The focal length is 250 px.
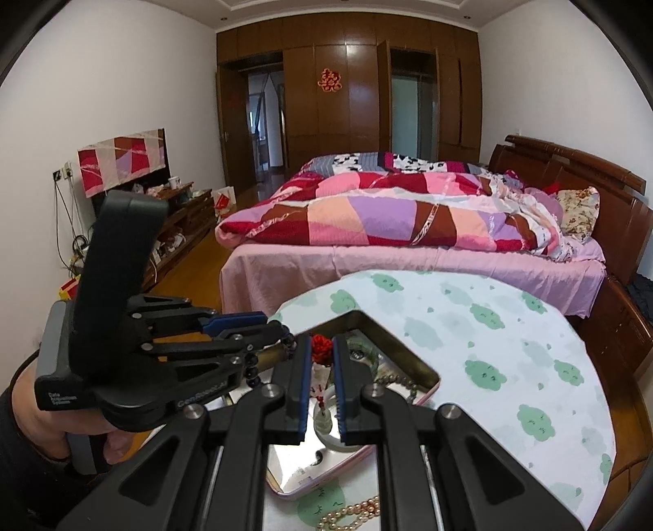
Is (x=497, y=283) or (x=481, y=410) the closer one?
(x=481, y=410)

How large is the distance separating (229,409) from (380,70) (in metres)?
3.46

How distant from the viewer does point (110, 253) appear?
0.07m

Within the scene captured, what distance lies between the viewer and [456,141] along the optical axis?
255.2 centimetres

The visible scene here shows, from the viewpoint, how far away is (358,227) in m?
0.86

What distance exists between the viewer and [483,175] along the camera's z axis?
1.23 meters

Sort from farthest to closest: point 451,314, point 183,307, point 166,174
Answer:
point 166,174, point 451,314, point 183,307

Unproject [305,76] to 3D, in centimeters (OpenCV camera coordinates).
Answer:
(-16.7, -253.1, 236.8)

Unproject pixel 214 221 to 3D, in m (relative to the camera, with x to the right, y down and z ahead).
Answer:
(-1.048, -0.582, 2.330)

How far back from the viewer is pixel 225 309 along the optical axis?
986 millimetres

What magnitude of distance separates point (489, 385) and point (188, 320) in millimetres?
342

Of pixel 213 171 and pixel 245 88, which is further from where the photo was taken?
pixel 245 88

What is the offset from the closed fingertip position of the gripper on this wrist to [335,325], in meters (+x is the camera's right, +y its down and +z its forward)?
(0.020, 0.023, 0.186)

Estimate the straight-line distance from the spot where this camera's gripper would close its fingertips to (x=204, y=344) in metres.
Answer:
0.07

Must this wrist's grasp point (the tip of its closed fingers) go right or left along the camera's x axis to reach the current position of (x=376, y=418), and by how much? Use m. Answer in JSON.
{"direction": "right", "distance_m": 0.017}

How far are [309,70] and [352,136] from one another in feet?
3.48

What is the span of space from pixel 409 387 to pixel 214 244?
2104 millimetres

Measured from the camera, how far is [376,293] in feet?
1.35

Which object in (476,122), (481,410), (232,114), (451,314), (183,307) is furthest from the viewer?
(232,114)

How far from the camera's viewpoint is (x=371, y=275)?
17.92 inches

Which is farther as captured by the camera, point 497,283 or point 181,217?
point 181,217

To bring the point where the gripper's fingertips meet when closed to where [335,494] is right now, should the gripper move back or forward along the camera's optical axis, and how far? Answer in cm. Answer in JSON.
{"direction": "forward", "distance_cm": 3.8}

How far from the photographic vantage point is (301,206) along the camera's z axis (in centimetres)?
97.8

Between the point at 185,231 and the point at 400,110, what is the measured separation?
344.4cm

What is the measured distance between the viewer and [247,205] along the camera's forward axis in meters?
3.07

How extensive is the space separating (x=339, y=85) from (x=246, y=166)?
1.92m

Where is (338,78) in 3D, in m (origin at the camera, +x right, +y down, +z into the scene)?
(0.244, -2.483, 2.359)
